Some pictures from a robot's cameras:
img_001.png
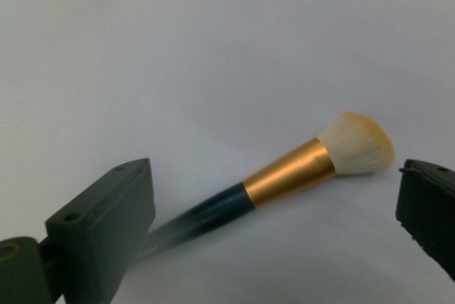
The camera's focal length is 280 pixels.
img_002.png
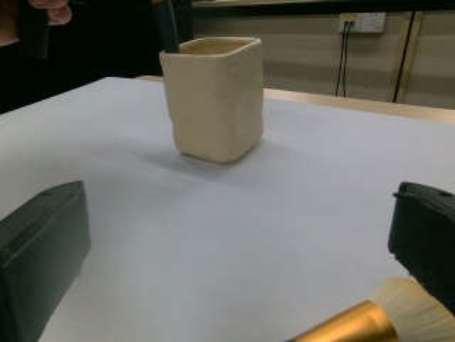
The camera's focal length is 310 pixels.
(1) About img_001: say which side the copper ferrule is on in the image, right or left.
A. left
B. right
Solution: B. right
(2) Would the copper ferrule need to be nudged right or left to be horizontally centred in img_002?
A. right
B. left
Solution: B. left
